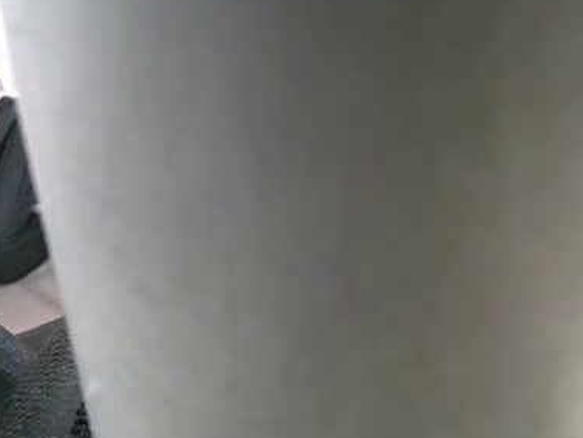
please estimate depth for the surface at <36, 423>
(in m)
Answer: 0.06 m.
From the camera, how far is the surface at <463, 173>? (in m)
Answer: 0.05 m.
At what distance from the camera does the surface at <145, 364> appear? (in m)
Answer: 0.06 m.
